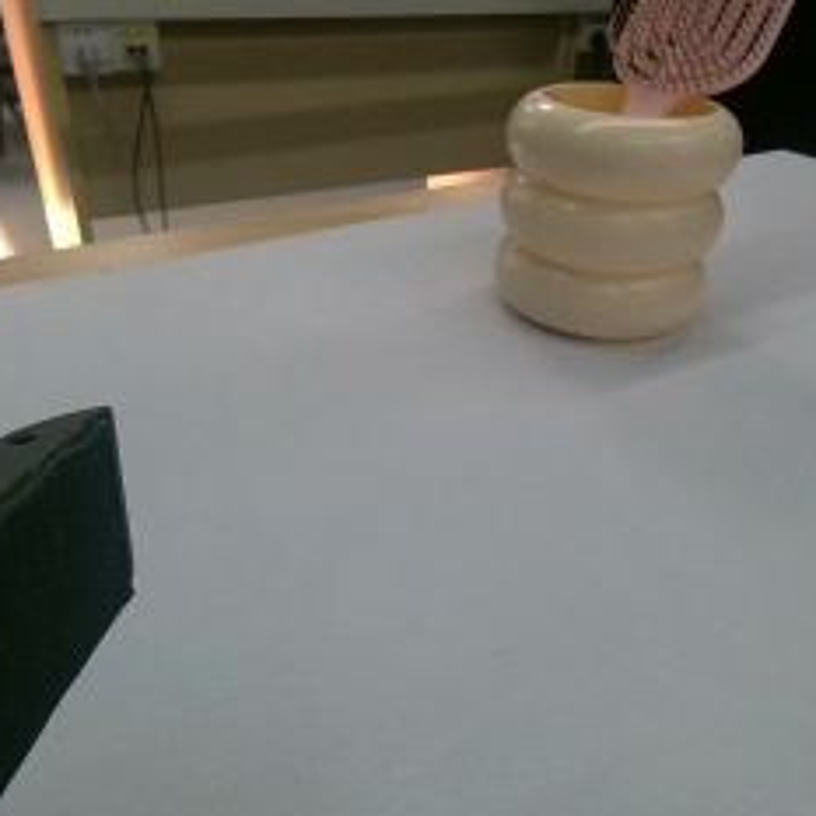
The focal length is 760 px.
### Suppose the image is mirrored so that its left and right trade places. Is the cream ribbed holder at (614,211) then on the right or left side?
left

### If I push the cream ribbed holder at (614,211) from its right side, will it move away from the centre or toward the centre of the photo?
toward the centre

